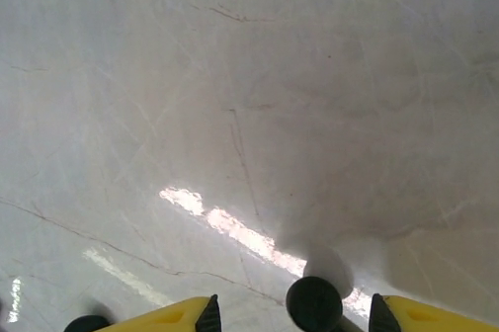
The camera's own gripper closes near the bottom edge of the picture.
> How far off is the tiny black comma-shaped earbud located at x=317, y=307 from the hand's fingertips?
0.7 cm
